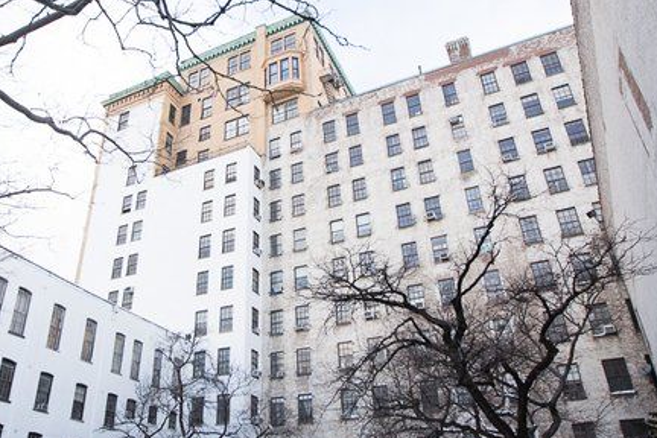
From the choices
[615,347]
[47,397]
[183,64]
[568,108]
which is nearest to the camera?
[183,64]

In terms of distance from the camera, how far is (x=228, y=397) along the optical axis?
1301 inches

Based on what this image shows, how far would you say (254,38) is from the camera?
53.9m

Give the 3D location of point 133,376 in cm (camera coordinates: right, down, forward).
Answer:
(-1266, 1008, 3359)

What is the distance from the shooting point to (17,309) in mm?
25796

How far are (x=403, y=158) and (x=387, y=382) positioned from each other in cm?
1700

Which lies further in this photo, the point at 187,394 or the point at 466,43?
the point at 466,43

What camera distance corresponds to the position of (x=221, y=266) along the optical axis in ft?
137

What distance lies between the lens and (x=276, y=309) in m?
41.9

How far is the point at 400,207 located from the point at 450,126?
7.26 metres

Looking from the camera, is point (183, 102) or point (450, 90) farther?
point (183, 102)

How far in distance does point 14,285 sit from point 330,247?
75.5ft

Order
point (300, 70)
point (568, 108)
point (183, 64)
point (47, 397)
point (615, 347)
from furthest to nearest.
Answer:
point (300, 70)
point (568, 108)
point (615, 347)
point (47, 397)
point (183, 64)

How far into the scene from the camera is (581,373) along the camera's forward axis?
33.0m

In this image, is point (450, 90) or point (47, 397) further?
point (450, 90)

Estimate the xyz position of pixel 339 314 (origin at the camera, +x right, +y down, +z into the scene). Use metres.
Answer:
(0.52, 6.63, 38.73)

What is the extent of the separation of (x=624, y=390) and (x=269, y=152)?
31070 millimetres

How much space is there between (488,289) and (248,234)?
18.0 meters

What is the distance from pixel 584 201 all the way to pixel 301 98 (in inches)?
975

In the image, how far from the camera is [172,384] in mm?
32472

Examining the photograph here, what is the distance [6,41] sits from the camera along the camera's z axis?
20.2 feet

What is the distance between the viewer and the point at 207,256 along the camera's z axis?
42.6m

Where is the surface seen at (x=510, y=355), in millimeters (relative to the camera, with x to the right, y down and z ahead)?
(5536, 4254, 18158)
